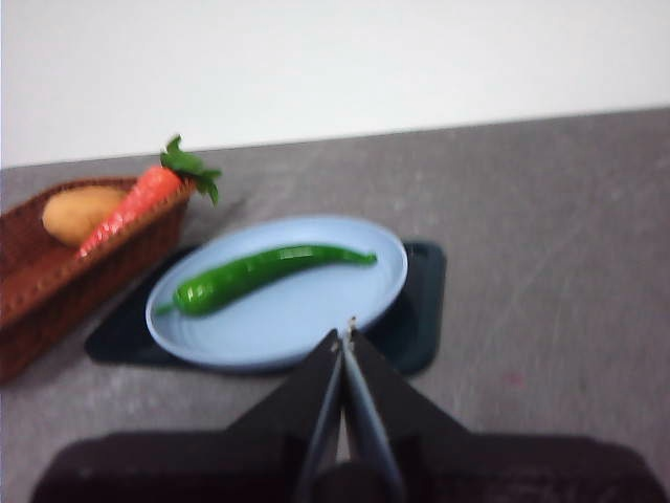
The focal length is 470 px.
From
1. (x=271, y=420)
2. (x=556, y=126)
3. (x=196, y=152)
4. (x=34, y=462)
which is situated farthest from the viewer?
(x=196, y=152)

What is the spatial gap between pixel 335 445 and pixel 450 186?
44.6 centimetres

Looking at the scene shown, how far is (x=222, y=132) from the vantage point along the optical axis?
797 mm

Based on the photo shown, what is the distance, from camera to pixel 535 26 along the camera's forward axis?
631 millimetres

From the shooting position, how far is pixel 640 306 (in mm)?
314

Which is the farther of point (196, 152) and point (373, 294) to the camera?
point (196, 152)

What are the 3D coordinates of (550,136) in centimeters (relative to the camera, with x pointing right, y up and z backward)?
(26.6, 14.6, -61.0)

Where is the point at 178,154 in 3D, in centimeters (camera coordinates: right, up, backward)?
(-16.9, 9.8, -48.6)

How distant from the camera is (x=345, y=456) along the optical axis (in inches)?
9.75

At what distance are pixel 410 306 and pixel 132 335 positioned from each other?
0.709 ft

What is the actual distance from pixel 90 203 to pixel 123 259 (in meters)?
0.099

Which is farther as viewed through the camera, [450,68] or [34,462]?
[450,68]

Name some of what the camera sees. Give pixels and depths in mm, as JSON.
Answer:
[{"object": "pale-blue plate", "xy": [315, 325], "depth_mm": 344}]

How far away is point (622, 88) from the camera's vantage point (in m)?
0.645

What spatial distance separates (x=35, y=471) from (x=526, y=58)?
0.694 m

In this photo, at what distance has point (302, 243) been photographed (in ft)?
1.331

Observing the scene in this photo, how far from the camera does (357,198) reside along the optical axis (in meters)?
0.541

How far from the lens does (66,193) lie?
48.7cm
